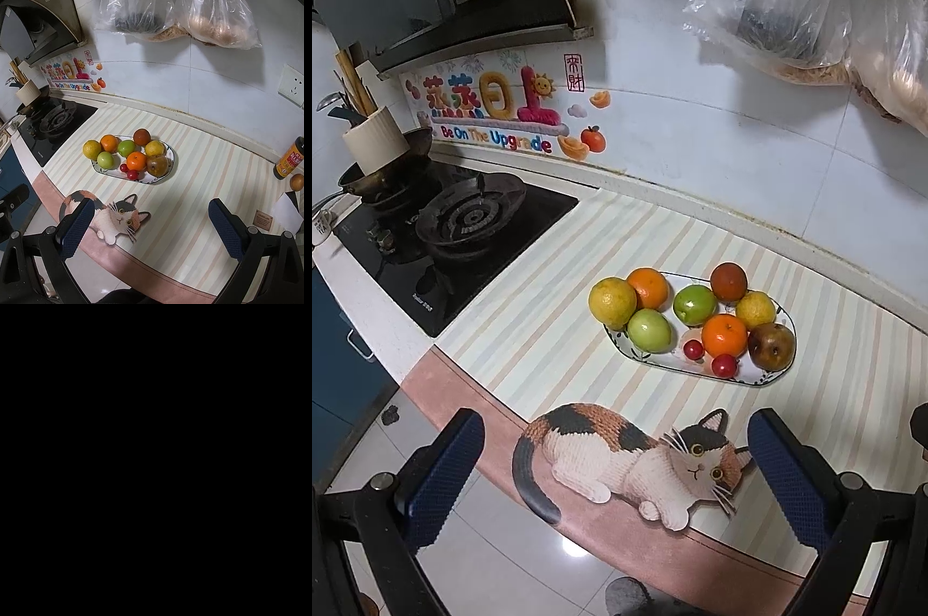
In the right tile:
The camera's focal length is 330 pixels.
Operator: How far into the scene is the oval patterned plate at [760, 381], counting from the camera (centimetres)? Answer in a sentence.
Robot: Seen from the camera, the oval patterned plate at [760, 381] lies at a depth of 39.7 cm.
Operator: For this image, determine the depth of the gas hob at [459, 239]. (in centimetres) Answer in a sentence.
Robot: The gas hob at [459, 239] is at a depth of 54.0 cm.
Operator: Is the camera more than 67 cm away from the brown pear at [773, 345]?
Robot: No.
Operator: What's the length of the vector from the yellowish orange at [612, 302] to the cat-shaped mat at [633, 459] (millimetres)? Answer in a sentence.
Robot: Measured point to point, the yellowish orange at [612, 302] and the cat-shaped mat at [633, 459] are 195 mm apart.
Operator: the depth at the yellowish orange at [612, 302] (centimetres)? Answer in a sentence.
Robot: In this image, the depth of the yellowish orange at [612, 302] is roughly 41.3 cm.
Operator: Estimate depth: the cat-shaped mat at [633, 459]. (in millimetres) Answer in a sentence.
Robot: The distance from the camera to the cat-shaped mat at [633, 459] is 371 mm.
